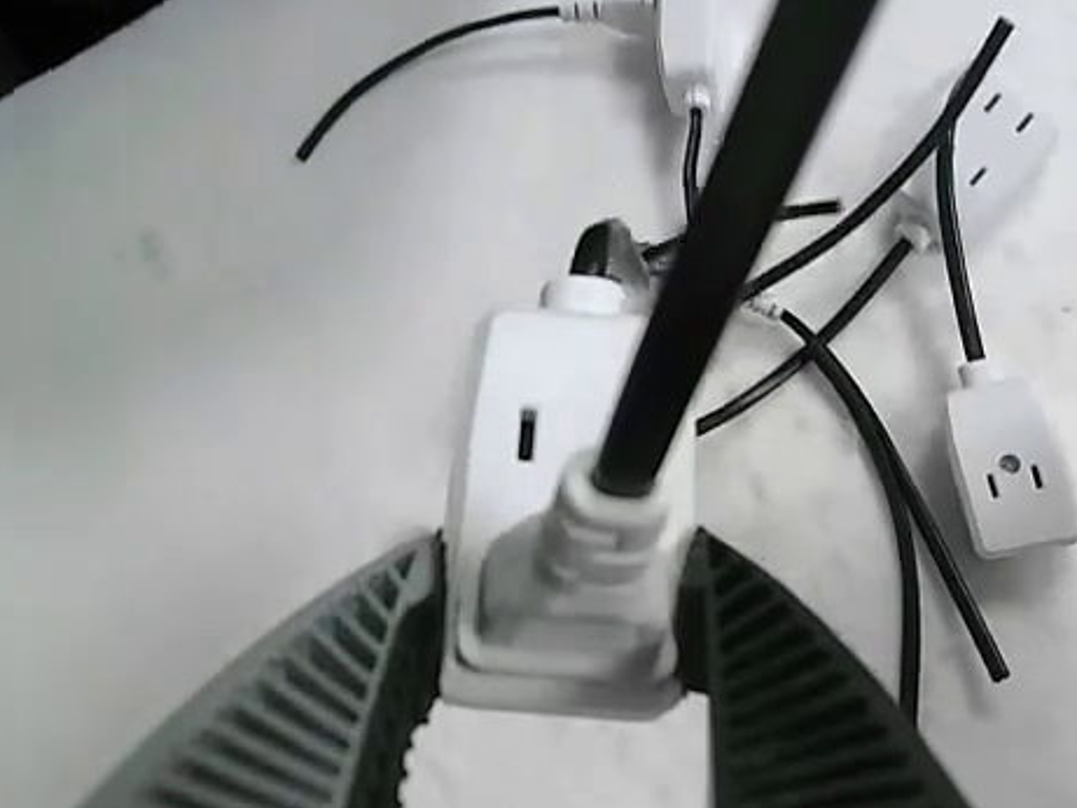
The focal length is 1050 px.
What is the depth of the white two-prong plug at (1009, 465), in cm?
31.2
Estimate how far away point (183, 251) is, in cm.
44.0
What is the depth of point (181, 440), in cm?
41.2
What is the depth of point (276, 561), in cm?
38.3
